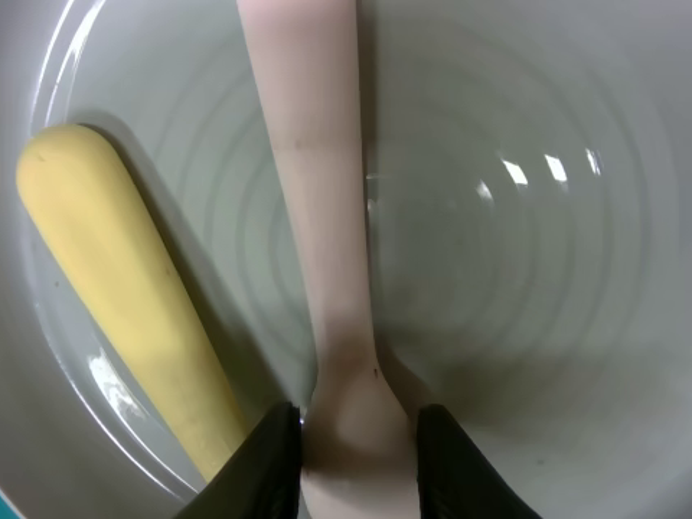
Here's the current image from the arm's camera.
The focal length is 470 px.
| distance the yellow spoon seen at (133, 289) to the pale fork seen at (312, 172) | 4.1 cm |
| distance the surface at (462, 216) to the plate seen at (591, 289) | 2.9 cm |
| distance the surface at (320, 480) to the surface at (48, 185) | 7.6 cm |
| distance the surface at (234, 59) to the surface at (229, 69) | 0.2 cm |
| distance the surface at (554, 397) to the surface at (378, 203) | 5.4 cm |
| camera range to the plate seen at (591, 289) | 9.0 cm |
